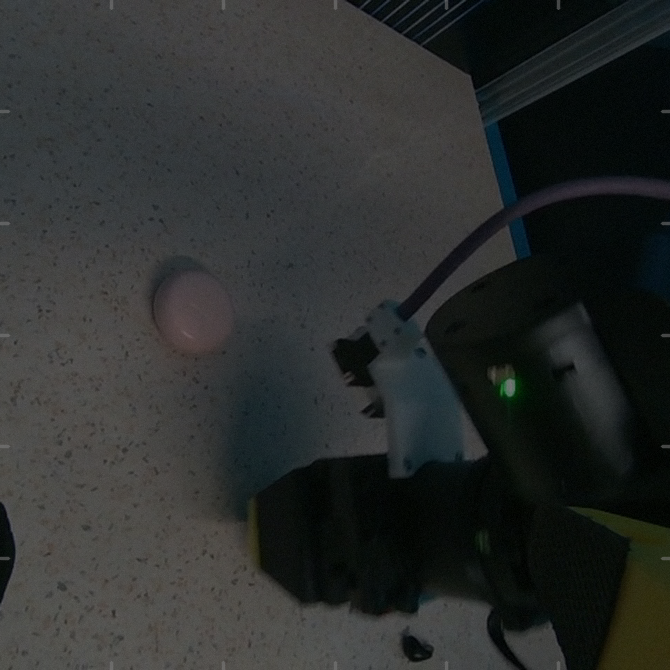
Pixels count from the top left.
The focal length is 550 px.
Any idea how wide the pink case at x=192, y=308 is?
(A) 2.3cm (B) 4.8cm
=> B
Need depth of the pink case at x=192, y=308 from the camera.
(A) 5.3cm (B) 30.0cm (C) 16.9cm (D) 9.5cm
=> B
